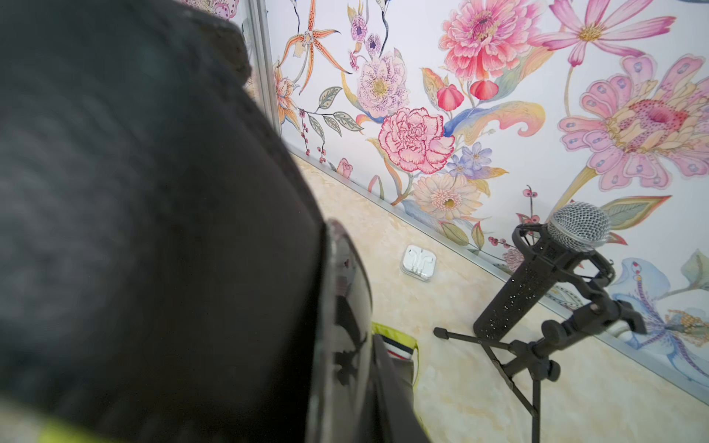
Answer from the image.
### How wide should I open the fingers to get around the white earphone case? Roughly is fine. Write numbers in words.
Six centimetres

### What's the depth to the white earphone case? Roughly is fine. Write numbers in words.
Forty-seven centimetres

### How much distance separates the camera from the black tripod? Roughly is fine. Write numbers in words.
Twenty-five centimetres

